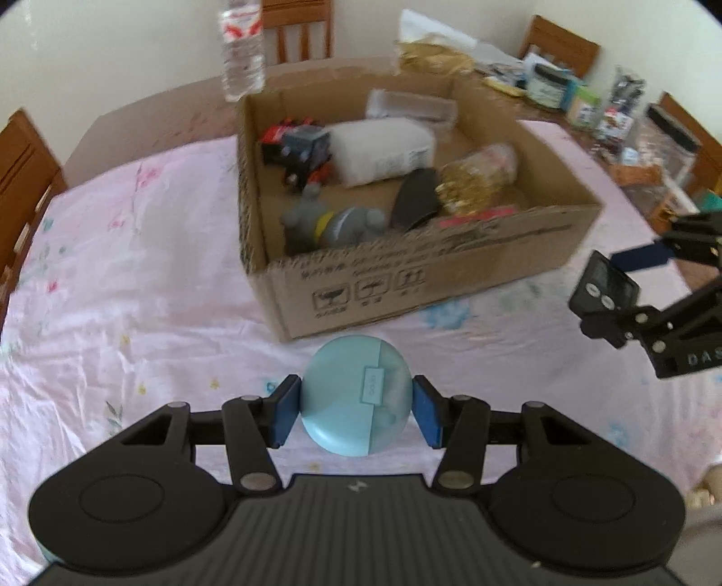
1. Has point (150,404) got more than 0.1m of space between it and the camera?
yep
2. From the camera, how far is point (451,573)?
0.036m
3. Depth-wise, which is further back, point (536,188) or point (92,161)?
point (92,161)
